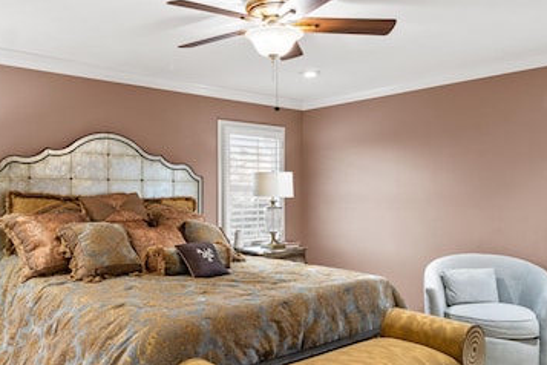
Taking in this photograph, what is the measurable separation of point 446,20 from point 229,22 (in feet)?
4.83

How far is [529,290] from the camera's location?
420 centimetres

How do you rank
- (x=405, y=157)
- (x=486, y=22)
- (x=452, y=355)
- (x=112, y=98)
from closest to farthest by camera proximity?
(x=452, y=355), (x=486, y=22), (x=112, y=98), (x=405, y=157)

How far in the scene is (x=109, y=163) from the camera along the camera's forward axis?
13.8 ft

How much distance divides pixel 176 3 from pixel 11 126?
7.21 feet

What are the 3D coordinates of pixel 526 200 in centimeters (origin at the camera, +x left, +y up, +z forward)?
(-216, -17, 446)

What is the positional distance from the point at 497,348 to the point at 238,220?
2775mm

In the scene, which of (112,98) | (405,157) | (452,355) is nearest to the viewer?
(452,355)

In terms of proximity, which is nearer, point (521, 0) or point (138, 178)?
point (521, 0)

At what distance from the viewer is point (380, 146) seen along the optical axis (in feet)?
17.9

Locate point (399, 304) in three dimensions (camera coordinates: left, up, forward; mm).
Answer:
(-824, -827, 3298)

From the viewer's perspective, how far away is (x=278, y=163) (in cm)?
591

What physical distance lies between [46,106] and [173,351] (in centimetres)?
280

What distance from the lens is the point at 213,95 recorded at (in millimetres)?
5195

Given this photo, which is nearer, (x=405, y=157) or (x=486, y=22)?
(x=486, y=22)

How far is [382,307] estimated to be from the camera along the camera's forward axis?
3.12 meters

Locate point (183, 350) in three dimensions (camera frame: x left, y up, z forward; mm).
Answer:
(405, -743, 2024)

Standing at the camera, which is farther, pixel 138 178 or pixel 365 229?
pixel 365 229

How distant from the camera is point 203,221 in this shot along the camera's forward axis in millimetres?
4131

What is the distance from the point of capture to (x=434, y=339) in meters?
2.77

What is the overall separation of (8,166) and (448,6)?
3369mm

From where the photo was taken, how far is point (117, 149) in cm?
427

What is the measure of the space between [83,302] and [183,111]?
295cm
